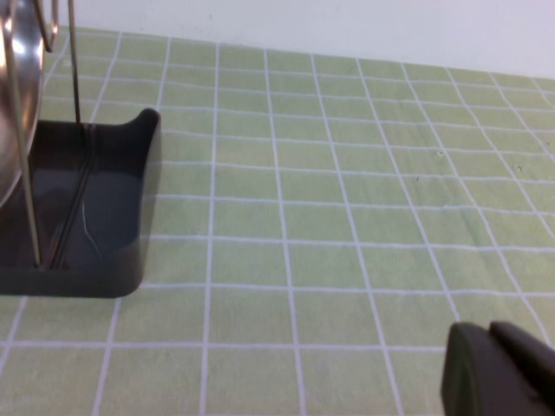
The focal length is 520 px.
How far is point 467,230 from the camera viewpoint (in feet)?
1.32

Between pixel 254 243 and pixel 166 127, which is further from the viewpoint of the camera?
pixel 166 127

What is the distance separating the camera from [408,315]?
330 mm

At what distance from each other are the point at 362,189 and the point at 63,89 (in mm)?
274

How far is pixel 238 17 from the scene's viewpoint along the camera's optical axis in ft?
1.84

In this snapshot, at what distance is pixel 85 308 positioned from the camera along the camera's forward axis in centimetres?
29.8

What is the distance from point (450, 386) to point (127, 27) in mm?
547

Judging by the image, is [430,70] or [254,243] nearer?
[254,243]

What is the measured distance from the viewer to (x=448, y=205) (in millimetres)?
420

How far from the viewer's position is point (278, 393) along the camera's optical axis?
10.87 inches

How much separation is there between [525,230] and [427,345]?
156mm

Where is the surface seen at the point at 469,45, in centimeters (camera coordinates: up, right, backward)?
(19.8, 22.0, -60.3)

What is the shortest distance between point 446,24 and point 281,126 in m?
0.25

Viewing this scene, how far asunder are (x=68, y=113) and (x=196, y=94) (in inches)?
4.49

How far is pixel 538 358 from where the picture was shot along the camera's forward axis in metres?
0.10

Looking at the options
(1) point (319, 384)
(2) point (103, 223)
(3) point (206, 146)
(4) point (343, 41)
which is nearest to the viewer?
(1) point (319, 384)

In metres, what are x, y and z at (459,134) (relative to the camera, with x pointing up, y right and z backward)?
(0.081, 0.176, -0.507)

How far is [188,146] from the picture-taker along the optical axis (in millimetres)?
429

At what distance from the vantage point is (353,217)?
392 mm

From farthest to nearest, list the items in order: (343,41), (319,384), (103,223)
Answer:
(343,41) → (103,223) → (319,384)

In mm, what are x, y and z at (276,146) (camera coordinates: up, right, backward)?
(63, 0, -448)

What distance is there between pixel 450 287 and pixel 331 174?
132 mm

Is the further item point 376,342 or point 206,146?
point 206,146
